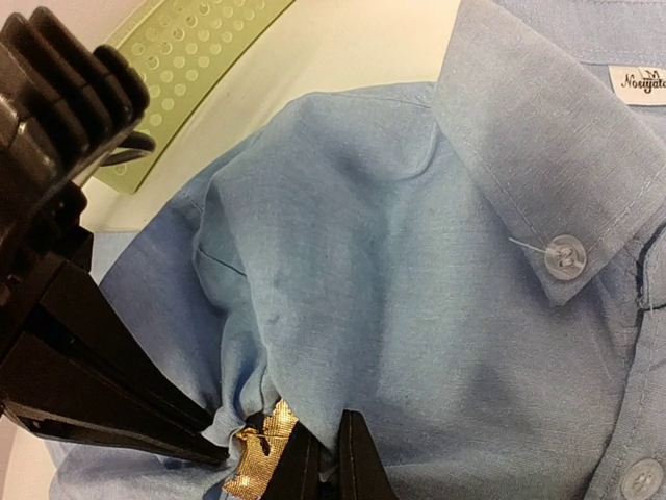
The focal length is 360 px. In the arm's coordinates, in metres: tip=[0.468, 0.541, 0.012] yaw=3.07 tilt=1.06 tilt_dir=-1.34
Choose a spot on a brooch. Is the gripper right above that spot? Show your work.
Brooch: pixel (254, 459)
Going straight down, the gripper lands at: (327, 433)
Error right in the picture ≈ -0.025 m
Error up in the picture ≈ -0.010 m
Picture right, in the arm's axes = (cos(yaw), sin(yaw)) = (cos(3.07), sin(3.07)) = (-0.997, 0.072)
Picture up, in the arm's axes = (-sin(yaw), cos(yaw)) = (-0.072, -0.997)
Move = error right * picture right + error up * picture up = -0.025 * (-0.997, 0.072) + (-0.010) * (-0.072, -0.997) = (0.026, 0.008) m
Goal = tip + move = (0.468, 0.541) + (0.026, 0.008) = (0.494, 0.549) m
Length of the move = sqrt(0.026^2 + 0.008^2) = 0.027 m
Lined up (within 0.02 m)? 0.027 >= 0.02, so no
